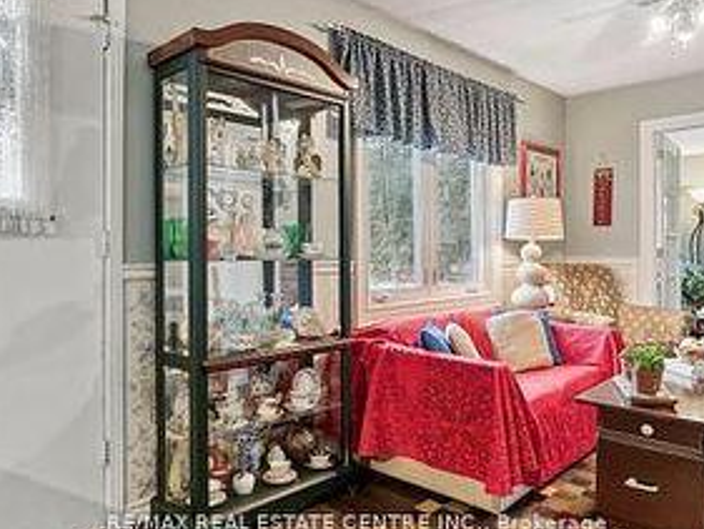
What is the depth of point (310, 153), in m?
2.768
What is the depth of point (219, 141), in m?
2.379
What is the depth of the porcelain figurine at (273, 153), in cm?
265.5
